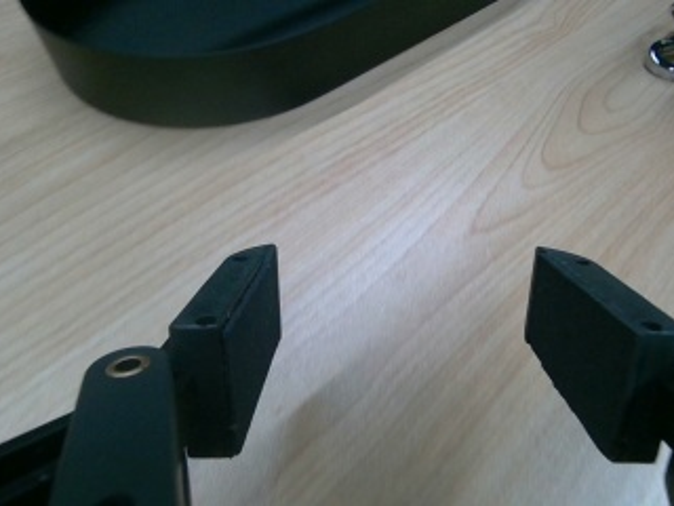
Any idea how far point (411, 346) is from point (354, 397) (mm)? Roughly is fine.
They're about 22 millimeters apart.

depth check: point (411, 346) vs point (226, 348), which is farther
Point (411, 346) lies farther out.

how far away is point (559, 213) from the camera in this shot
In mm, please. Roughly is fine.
Depth: 156 millimeters.

